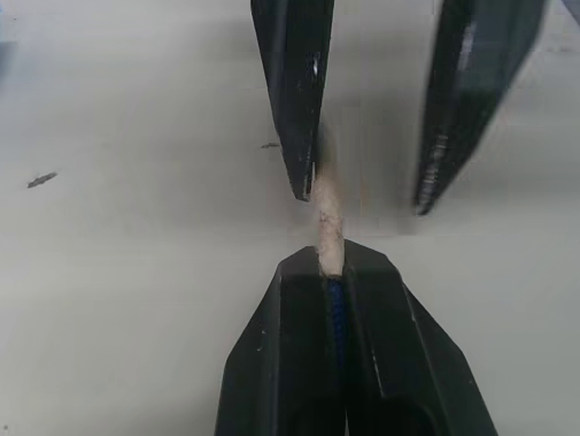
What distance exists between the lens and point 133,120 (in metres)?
0.135

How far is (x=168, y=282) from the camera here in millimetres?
106

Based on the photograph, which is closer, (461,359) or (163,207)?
(461,359)

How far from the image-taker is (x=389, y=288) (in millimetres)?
71

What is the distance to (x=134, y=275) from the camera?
10.7cm

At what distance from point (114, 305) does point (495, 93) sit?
9.2cm

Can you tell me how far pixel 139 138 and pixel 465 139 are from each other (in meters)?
0.090

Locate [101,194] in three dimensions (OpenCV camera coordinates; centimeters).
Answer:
(-5.1, -0.6, 12.1)

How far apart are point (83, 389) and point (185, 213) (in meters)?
0.046

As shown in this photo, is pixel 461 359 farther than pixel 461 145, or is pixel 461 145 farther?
pixel 461 145

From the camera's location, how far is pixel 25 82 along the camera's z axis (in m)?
0.150

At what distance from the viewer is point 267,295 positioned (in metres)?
0.076

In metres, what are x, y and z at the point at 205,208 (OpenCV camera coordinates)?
(-0.022, -0.002, 0.116)

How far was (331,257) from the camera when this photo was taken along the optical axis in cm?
8.4

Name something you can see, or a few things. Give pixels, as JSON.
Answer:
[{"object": "lace", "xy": [334, 313]}]

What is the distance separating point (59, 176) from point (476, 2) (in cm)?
11.1

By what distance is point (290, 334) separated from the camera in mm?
63

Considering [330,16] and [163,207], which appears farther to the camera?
[163,207]
